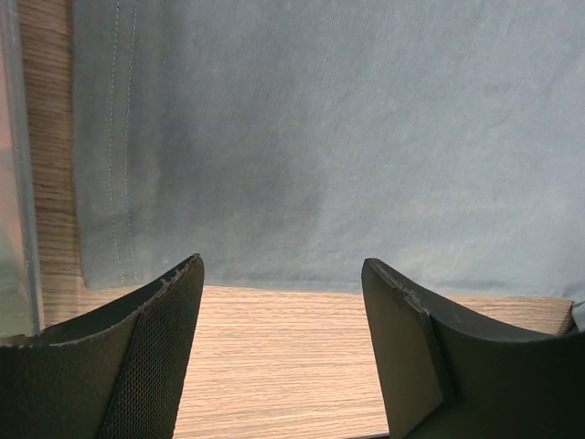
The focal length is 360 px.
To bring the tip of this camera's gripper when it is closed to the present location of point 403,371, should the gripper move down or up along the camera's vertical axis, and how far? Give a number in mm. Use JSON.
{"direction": "down", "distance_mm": 24}

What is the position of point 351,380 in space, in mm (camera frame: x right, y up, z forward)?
(42, -114, 256)

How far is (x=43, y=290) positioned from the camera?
0.532ft

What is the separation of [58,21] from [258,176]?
98mm

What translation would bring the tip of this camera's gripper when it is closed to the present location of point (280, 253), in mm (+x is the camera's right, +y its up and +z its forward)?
(-4, 1, 48)

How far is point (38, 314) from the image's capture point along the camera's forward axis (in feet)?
0.540

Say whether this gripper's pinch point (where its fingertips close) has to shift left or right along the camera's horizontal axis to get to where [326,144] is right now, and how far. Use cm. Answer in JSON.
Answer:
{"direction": "right", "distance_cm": 2.0}

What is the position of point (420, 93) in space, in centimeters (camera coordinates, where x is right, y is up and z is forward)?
(6.7, 6.8, 19.0)

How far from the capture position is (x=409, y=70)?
0.183 meters

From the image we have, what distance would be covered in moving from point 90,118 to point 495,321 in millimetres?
157

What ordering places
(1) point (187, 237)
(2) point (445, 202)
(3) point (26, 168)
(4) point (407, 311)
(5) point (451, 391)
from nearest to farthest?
(5) point (451, 391) → (4) point (407, 311) → (3) point (26, 168) → (1) point (187, 237) → (2) point (445, 202)

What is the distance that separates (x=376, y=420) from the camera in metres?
0.283

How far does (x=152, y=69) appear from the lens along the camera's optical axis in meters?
0.145

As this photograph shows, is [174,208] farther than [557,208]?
No

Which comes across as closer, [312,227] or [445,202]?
[312,227]

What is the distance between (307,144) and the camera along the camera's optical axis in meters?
0.180

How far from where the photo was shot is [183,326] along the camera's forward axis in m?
0.120

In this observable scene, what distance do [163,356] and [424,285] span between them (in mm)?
191

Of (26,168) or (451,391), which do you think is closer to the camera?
(451,391)

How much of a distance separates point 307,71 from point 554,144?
0.182 metres

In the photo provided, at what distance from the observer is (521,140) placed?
8.88 inches

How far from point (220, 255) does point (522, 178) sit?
0.668 ft

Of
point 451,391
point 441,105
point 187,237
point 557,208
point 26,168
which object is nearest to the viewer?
point 451,391

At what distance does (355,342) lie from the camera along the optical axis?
24.3 cm

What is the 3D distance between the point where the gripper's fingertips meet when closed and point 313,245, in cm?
5.6

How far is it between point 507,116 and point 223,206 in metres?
0.178

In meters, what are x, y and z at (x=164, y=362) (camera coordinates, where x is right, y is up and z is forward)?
(-0.037, -0.040, 0.102)
